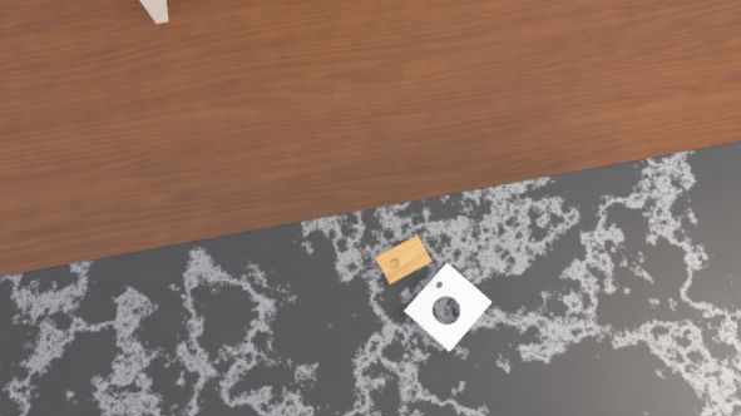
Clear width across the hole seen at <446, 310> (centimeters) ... 3.9
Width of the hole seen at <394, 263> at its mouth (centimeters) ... 1.5
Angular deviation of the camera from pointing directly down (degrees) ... 15
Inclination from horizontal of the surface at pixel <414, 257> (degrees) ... 0
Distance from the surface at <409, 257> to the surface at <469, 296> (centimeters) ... 9.8
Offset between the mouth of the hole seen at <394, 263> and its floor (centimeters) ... 0.6
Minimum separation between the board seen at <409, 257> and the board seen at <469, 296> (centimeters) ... 1.7
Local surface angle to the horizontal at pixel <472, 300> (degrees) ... 0
